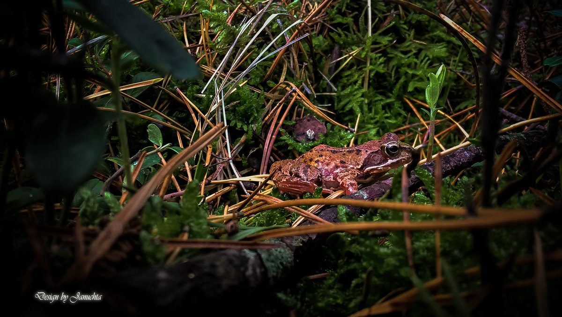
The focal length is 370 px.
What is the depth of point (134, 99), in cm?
15.1
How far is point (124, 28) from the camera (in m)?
0.069
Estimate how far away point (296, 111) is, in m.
0.186
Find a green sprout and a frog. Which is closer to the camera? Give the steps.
Green sprout: pixel (433, 103), depth ≈ 14.6 cm
Frog: pixel (340, 165), depth ≈ 17.8 cm
Comparison: 14.6 < 17.8
Answer: green sprout
